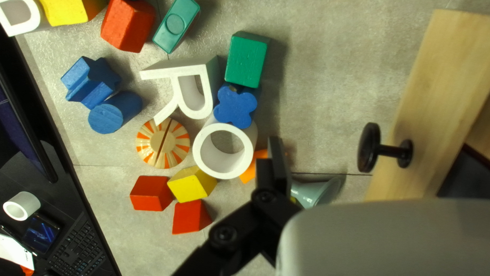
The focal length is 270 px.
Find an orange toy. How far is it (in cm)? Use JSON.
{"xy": [130, 14], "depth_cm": 22.8}
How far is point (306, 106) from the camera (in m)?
0.280
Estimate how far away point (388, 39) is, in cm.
23.8
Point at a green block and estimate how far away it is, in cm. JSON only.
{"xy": [249, 43], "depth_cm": 22.7}
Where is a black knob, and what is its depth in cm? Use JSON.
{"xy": [371, 149], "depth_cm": 15.4}
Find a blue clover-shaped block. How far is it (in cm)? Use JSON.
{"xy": [235, 107], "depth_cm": 24.9}
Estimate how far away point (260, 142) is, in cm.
30.8
